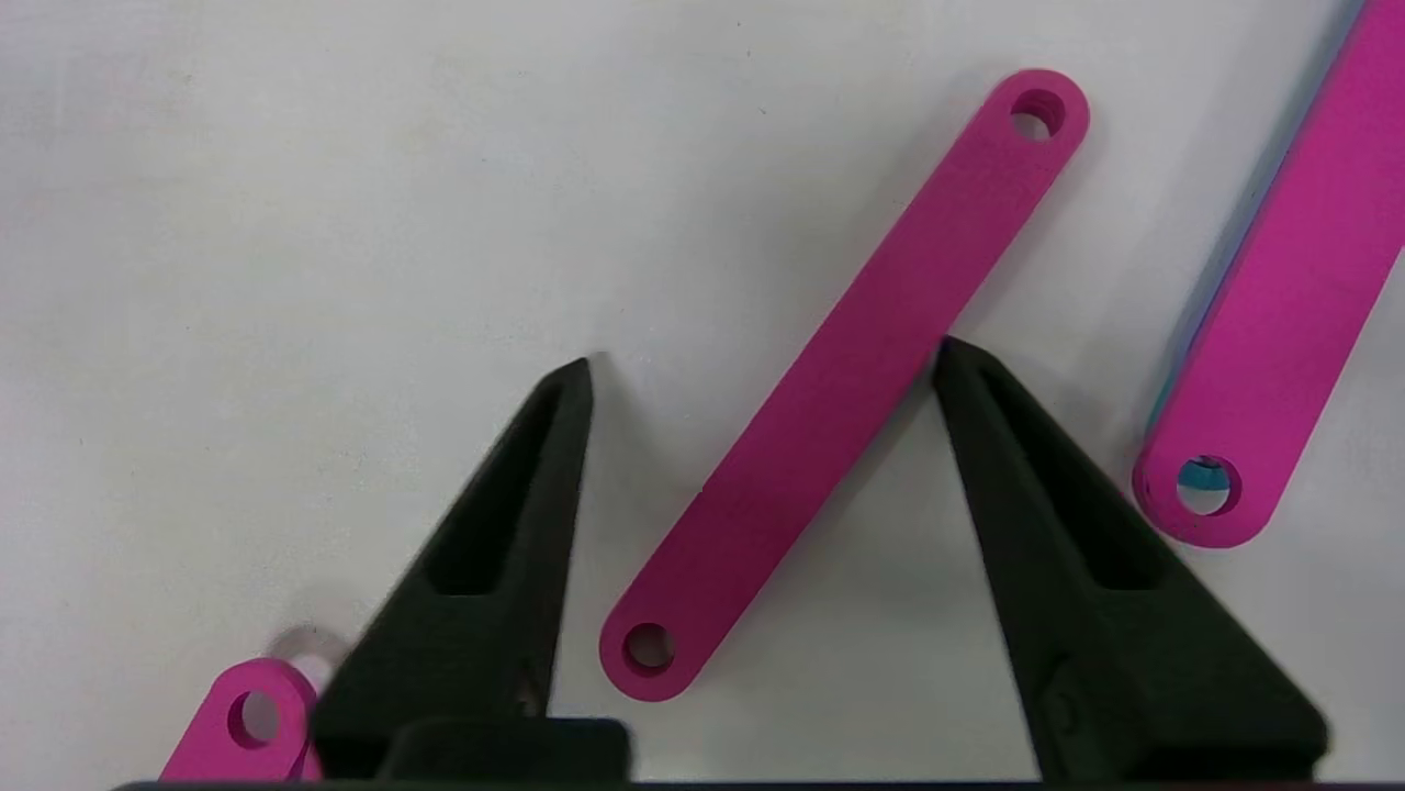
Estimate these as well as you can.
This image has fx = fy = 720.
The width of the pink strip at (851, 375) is 1.7 centimetres.
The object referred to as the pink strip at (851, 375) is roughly 12.7 centimetres long.
